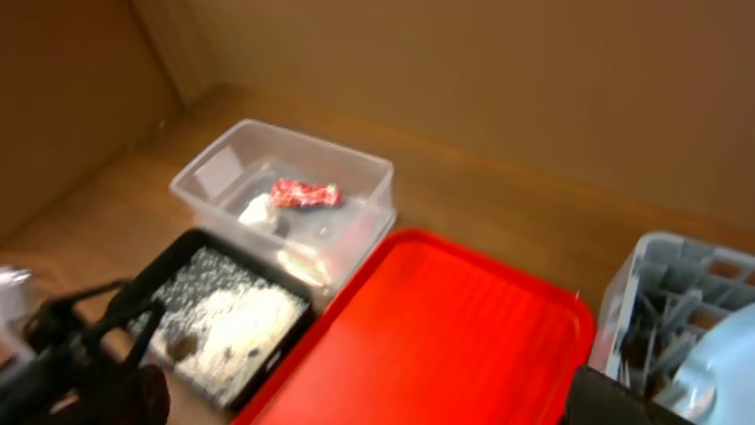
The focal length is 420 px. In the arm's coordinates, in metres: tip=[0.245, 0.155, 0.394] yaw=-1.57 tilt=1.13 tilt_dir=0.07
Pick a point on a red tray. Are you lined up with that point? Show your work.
Red tray: at (421, 380)
Spot straight below the gripper: below the image
Offset right in the image: about 0.008 m
Offset up in the image: about 0.150 m
Image right, in the arm's axes = (cos(yaw), sin(yaw)) = (cos(-1.57), sin(-1.57)) = (0.001, -1.000)
Image up, in the arm's axes = (-sin(yaw), cos(yaw)) = (1.000, 0.001)
Move = offset right * image right + offset up * image up = 0.008 * (0.001, -1.000) + 0.150 * (1.000, 0.001) = (0.150, -0.008) m
New position = tip + move = (0.245, 0.155) + (0.150, -0.008) = (0.395, 0.147) m
Distance to move = sqrt(0.150^2 + (-0.008)^2) = 0.150 m
Lined up (within 0.02 m)? 0.150 >= 0.02, so no
